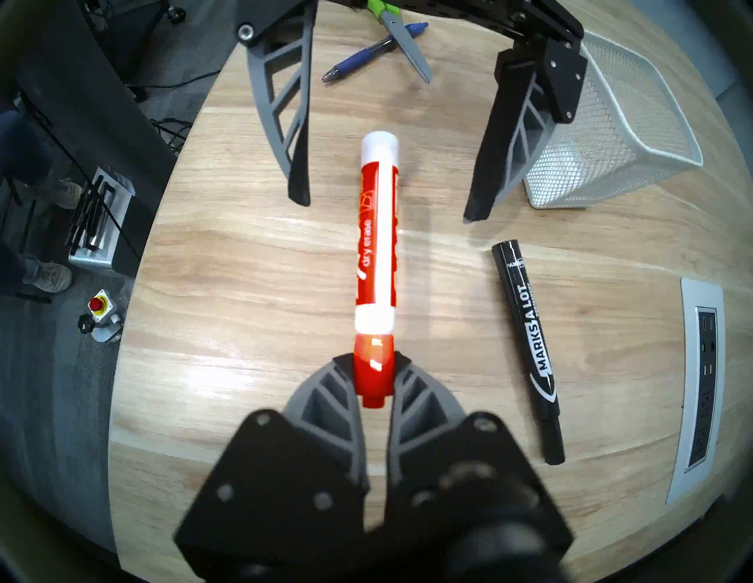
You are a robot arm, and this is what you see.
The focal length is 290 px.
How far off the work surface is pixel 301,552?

Around 14.9 centimeters.

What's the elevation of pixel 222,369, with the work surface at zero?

Around 0.0 centimeters.

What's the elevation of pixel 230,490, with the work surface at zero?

Around 13.5 centimeters.

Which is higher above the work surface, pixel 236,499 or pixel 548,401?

Pixel 236,499.

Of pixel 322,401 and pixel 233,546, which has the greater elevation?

Pixel 233,546.

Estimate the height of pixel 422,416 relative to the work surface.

Around 11.2 centimeters.

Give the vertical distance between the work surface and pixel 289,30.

Around 12.5 centimeters.

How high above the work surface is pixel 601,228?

Around 0.0 centimeters.

